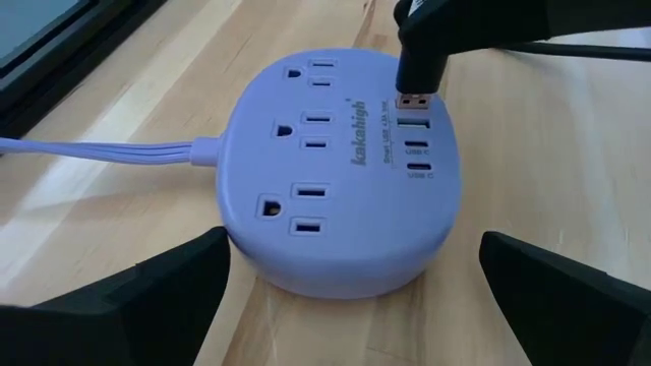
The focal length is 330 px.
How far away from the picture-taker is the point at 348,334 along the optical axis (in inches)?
4.41

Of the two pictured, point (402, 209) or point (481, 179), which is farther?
point (481, 179)

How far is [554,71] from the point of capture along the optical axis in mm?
188

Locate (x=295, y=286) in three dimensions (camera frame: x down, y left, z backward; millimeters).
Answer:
(31, 10, -101)

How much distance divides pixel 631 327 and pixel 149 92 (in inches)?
8.37

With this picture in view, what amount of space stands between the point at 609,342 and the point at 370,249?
5.4 cm

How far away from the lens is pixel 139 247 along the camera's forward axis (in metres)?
0.131

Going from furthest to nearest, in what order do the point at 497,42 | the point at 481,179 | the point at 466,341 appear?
1. the point at 481,179
2. the point at 466,341
3. the point at 497,42

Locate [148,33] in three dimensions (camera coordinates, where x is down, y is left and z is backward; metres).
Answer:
(-0.101, 0.118, -0.214)

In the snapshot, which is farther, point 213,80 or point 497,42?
point 213,80

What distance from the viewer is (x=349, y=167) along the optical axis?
107 millimetres

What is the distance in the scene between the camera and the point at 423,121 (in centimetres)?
11.9

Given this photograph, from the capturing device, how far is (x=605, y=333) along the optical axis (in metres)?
0.064

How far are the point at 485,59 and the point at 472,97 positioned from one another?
0.120 ft

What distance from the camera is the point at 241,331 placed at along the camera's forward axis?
0.113 m

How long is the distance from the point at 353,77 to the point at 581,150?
11.6 centimetres

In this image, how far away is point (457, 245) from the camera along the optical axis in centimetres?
13.0
